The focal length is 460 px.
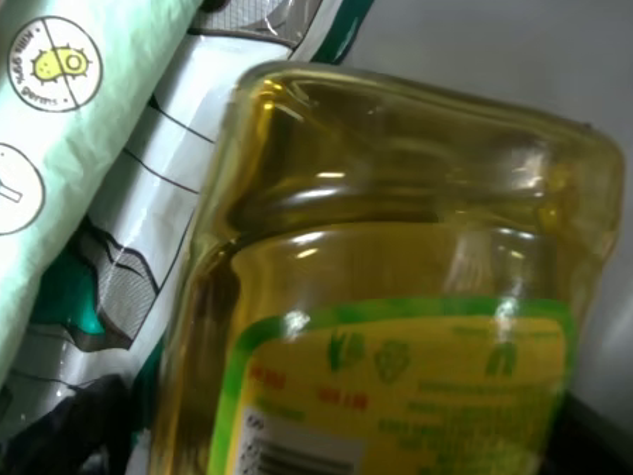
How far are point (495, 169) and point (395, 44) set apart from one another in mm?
30

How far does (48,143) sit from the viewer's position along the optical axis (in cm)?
7.0

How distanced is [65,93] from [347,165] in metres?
0.044

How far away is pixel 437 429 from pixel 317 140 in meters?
0.047

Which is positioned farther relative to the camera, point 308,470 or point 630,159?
point 630,159

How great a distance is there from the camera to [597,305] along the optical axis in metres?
0.094

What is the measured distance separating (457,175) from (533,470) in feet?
0.156

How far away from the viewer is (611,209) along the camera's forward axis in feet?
0.290

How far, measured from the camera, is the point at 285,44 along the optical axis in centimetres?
7.9

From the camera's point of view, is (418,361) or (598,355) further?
(598,355)

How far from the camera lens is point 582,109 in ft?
0.289

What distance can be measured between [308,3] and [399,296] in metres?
0.053

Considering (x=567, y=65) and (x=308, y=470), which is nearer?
(x=308, y=470)

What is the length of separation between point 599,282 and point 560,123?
3.4 centimetres

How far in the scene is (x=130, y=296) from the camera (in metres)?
0.086

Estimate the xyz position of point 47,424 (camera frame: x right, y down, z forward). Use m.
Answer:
(-0.040, 0.028, 0.068)

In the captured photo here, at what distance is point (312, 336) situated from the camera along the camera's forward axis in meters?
0.061

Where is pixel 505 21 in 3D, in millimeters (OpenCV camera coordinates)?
(36, -41, 85)

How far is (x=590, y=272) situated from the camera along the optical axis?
8.8cm

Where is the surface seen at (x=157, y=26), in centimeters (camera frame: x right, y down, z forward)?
(-2.5, -3.3, 7.2)

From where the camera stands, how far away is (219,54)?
8.0 centimetres
